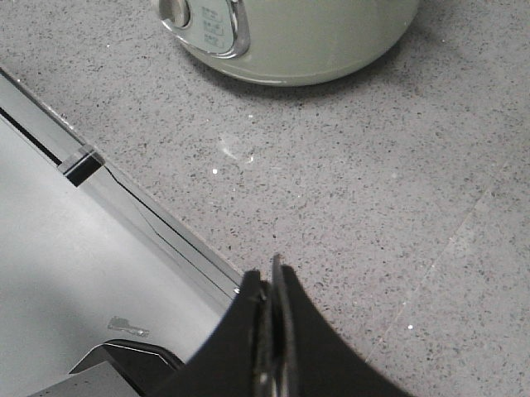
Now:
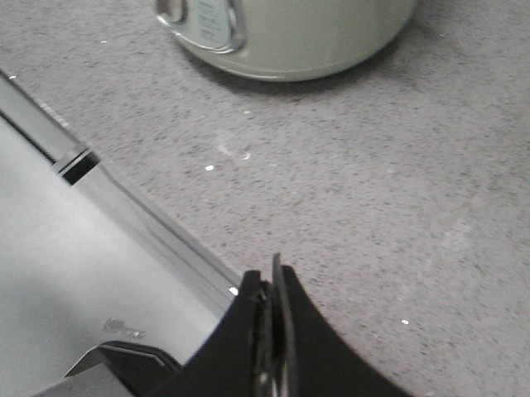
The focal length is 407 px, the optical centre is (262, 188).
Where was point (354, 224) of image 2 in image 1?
[358, 228]
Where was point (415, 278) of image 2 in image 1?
[419, 282]
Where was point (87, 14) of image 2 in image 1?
[92, 18]
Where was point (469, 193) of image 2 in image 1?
[472, 198]
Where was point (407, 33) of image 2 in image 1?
[410, 39]
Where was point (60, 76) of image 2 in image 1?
[64, 80]
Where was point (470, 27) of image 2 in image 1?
[473, 33]
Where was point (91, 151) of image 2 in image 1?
[96, 152]
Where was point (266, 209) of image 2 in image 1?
[270, 213]
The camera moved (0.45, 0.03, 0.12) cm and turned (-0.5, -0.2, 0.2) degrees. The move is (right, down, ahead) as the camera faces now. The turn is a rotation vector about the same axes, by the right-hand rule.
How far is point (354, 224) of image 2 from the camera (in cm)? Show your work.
Match in image 1: (358, 228)
Lens distortion: small
Without the rotation = (358, 228) rotated by (0.5, 0.2, -0.2) degrees = (360, 224)
Disparity in x = 360 - 354 = 6 px, too small to triangulate
Depth by eye ≈ 30.9 cm
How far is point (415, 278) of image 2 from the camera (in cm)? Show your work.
Match in image 1: (419, 282)
Lens distortion: small
Without the rotation = (419, 282) rotated by (0.5, 0.2, -0.2) degrees = (421, 278)
Disparity in x = 421 - 415 = 6 px, too small to triangulate
Depth by eye ≈ 28.9 cm
